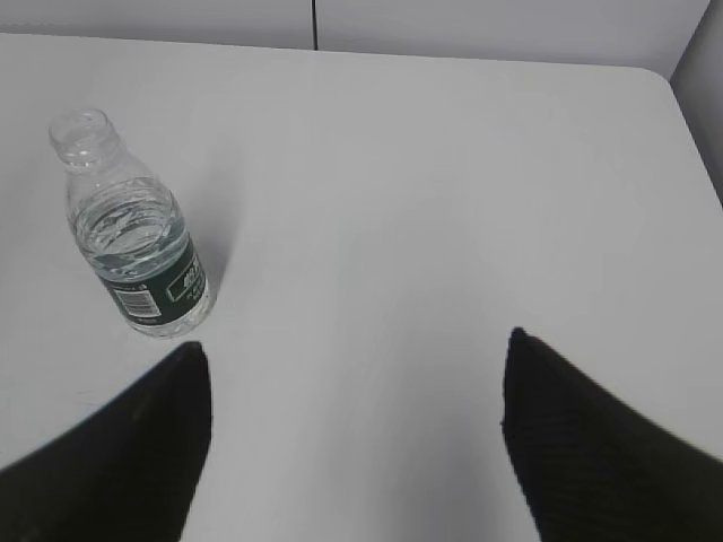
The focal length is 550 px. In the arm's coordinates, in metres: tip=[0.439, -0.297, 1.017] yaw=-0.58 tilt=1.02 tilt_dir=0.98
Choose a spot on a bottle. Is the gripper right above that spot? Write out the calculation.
Bottle: pixel (129, 233)
Where the gripper would land: (347, 530)
Offset right in the picture ≈ -0.122 m
Offset up in the picture ≈ 0.139 m
Picture right, in the arm's axes = (cos(yaw), sin(yaw)) = (cos(-0.58), sin(-0.58)) = (0.836, -0.548)
Picture up, in the arm's axes = (-sin(yaw), cos(yaw)) = (0.548, 0.836)
Move = offset right * picture right + offset up * picture up = -0.122 * (0.836, -0.548) + 0.139 * (0.548, 0.836) = (-0.026, 0.183) m
Goal = tip + move = (0.439, -0.297) + (-0.026, 0.183) = (0.413, -0.114) m
Distance to move = sqrt((-0.026)^2 + 0.183^2) = 0.185 m
Lined up (within 0.02 m)? 0.185 >= 0.02, so no
